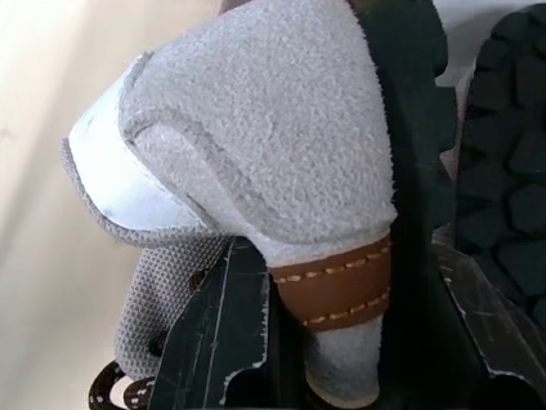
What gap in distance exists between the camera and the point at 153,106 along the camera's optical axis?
64mm

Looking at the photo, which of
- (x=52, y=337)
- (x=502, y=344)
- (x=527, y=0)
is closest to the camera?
(x=502, y=344)

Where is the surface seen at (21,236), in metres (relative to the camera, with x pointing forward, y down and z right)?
(0.238, 0.015, -0.114)

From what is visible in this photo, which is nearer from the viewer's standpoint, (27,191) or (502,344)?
(502,344)

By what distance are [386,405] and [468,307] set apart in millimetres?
22

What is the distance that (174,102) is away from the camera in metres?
0.064

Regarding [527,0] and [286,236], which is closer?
[286,236]

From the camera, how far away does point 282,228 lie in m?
0.060

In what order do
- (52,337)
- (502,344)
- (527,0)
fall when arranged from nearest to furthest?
(502,344), (527,0), (52,337)

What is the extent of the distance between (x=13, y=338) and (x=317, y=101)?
218 mm

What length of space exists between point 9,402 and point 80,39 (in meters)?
0.167

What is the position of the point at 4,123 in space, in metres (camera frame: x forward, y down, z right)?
(0.256, -0.040, -0.130)

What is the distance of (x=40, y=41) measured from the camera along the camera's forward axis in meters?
0.256

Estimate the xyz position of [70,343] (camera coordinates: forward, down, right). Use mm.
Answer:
(216, 58, -85)

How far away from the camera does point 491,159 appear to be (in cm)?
14.4

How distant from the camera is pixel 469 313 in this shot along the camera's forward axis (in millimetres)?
64

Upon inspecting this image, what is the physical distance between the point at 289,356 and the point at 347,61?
0.038 m

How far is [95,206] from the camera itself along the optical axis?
0.246 feet

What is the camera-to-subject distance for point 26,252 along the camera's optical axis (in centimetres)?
23.5

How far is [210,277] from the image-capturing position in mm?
78

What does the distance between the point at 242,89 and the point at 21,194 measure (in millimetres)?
212

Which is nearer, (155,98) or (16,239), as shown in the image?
(155,98)
